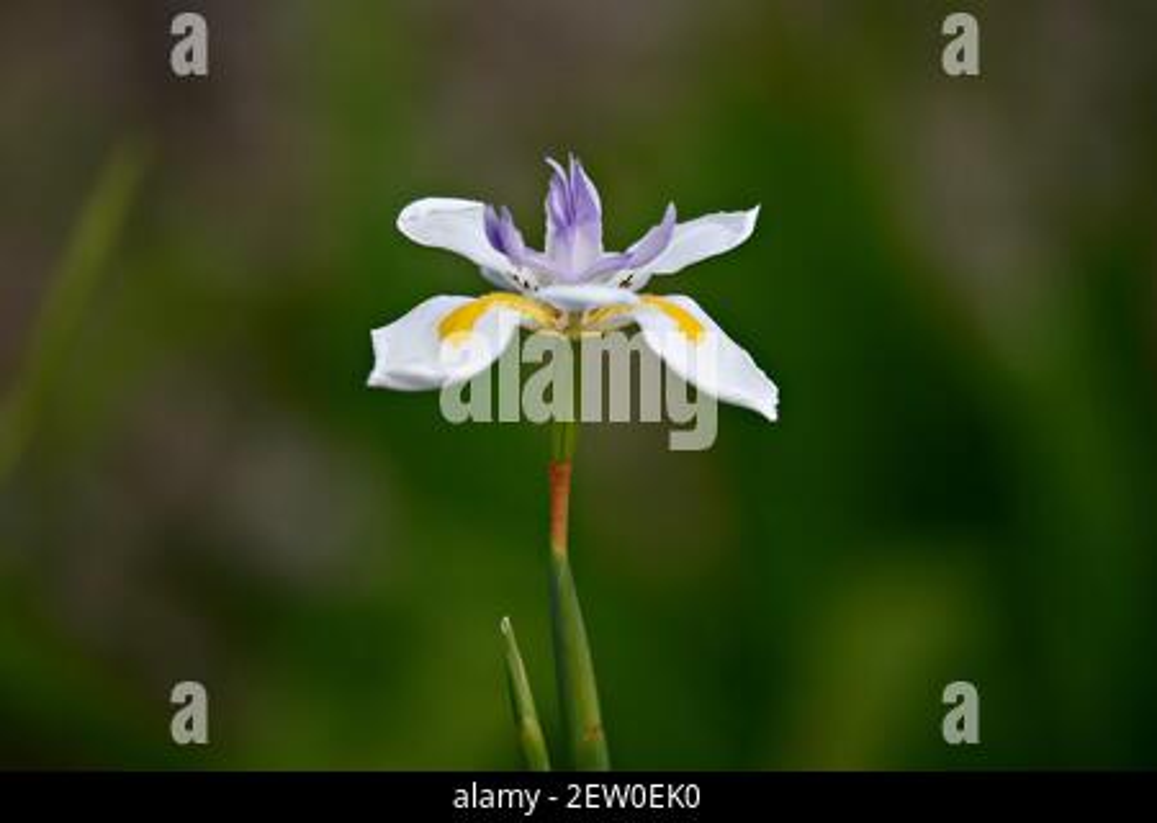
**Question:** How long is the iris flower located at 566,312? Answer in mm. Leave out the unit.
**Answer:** 112

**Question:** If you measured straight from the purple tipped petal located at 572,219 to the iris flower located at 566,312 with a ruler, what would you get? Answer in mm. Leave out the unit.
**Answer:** 18

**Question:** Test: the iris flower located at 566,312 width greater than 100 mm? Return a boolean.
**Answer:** false

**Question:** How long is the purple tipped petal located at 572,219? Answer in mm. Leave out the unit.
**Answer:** 23

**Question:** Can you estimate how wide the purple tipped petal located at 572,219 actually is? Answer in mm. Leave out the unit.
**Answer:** 10

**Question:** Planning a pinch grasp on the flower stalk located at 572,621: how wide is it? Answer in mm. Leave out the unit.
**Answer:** 6

